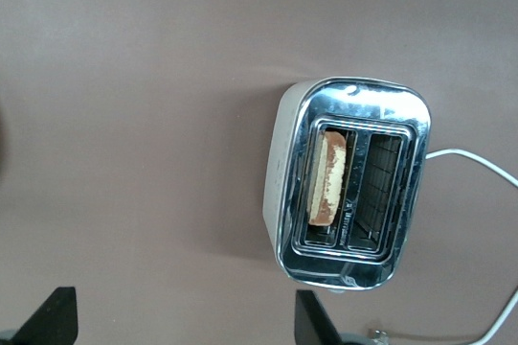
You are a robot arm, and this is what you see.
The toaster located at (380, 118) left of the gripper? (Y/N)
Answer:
N
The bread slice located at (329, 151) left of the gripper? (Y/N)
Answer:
N
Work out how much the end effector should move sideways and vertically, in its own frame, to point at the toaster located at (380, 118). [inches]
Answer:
right by 7.7 inches / up by 3.1 inches
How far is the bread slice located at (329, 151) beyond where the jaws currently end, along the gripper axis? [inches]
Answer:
~8.9 inches
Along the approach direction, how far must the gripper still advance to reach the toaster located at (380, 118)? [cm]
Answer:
~25.1 centimeters
